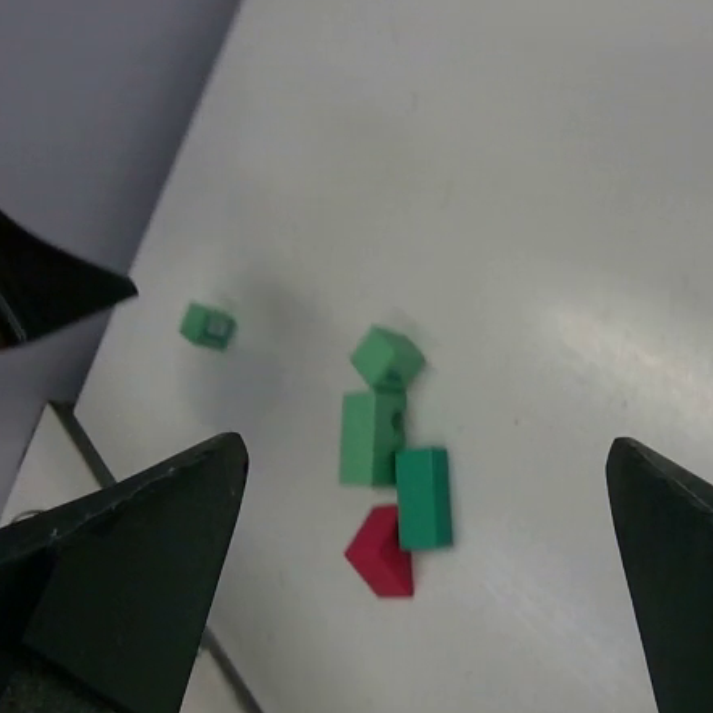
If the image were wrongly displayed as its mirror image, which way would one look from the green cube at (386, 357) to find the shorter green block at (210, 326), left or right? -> Right.
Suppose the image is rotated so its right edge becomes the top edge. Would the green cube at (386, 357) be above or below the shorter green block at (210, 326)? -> Above.
